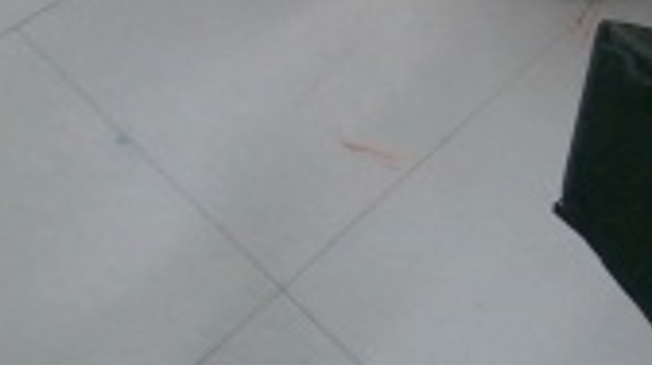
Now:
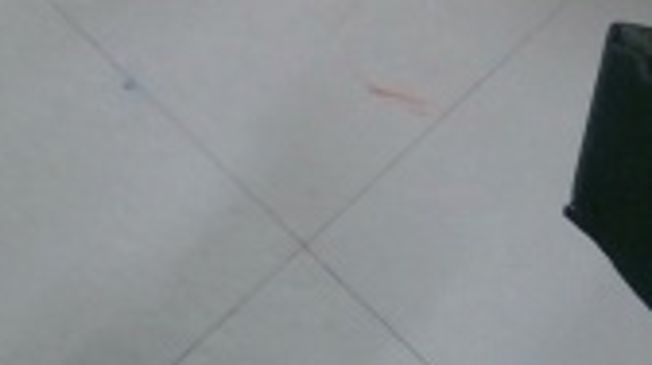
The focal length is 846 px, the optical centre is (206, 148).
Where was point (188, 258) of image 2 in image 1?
[174, 299]
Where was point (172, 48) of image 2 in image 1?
[162, 106]
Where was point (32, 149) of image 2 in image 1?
[32, 198]
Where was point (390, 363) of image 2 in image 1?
out of view
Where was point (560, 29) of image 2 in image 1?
[522, 89]
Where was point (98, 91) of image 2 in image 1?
[94, 145]
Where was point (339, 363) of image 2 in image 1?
out of view
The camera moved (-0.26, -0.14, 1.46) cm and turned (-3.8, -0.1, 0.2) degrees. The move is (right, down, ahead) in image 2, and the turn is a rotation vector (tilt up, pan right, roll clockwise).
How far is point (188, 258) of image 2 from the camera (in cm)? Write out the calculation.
Same point in image 1: (174, 299)
Lens distortion: small
Without the rotation = (174, 299) rotated by (3.8, 0.1, -0.2) degrees = (176, 242)
Parallax in y = 242 - 258 = -16 px
Pixels from centre = 242 - 148 = 94 px
Depth = (focal length · move down - pixels from centre · move ahead) / parallax = (846 · (-0.14) - 94 · 1.46) / (-16) = (-118.44 - 137.24) / (-16) = -255.68 / (-16) = 16.0 cm
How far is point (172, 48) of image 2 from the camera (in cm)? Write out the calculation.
Same point in image 1: (162, 106)
Lens distortion: small
Without the rotation = (162, 106) rotated by (3.8, 0.1, -0.2) degrees = (163, 50)
Parallax in x = 163 - 172 = -9 px, too small to triangulate
Depth ≈ 18.5 cm
